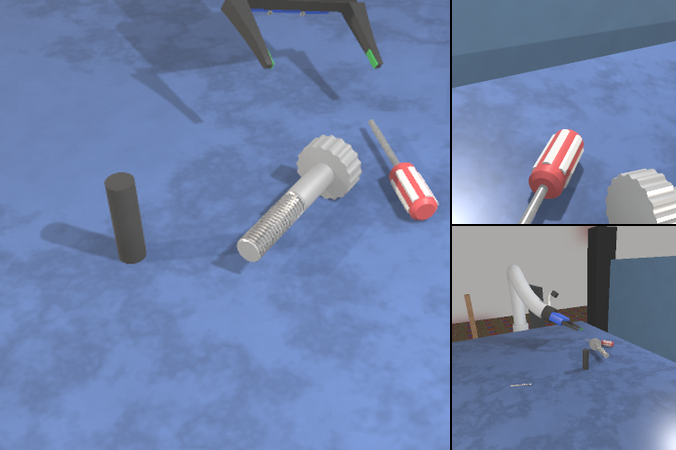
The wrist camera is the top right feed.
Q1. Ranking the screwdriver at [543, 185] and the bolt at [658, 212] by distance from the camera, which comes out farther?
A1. the screwdriver

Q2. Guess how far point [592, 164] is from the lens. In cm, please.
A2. about 31.9 centimeters

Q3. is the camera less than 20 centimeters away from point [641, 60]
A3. no

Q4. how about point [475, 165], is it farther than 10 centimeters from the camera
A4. yes

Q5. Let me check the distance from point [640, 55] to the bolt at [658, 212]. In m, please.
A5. about 0.268 meters

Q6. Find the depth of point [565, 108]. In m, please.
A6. about 0.367 meters

